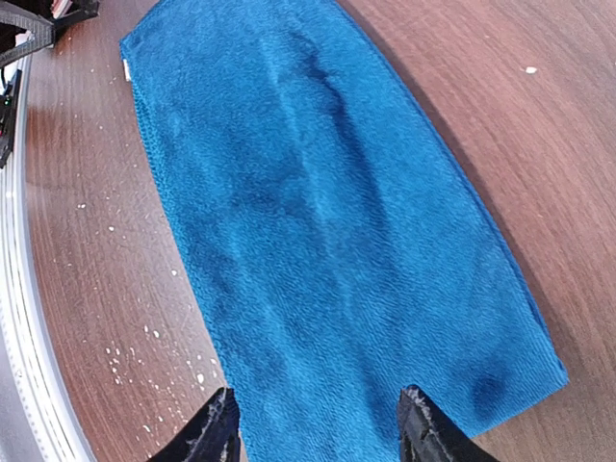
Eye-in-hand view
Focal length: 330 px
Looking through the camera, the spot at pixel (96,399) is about 7.8 in away.
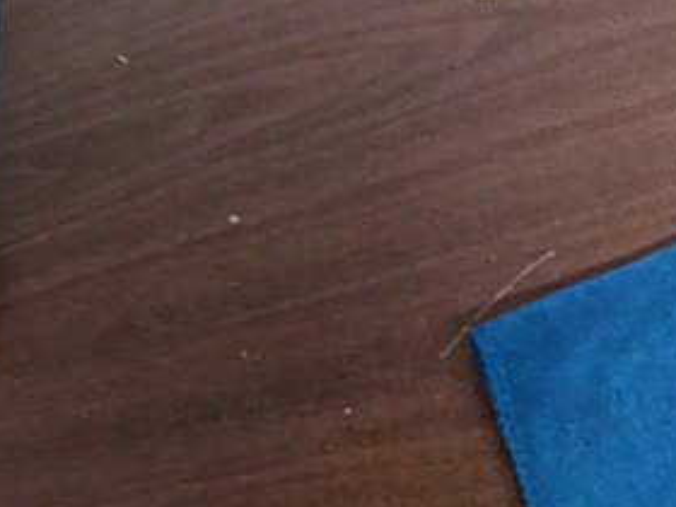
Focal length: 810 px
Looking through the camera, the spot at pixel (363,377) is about 11.1 in away.
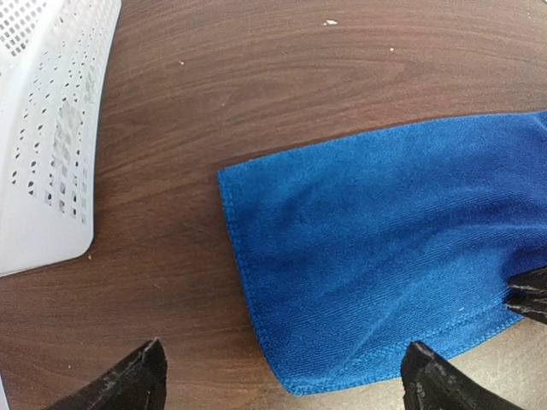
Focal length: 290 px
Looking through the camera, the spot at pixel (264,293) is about 6.0 in away.
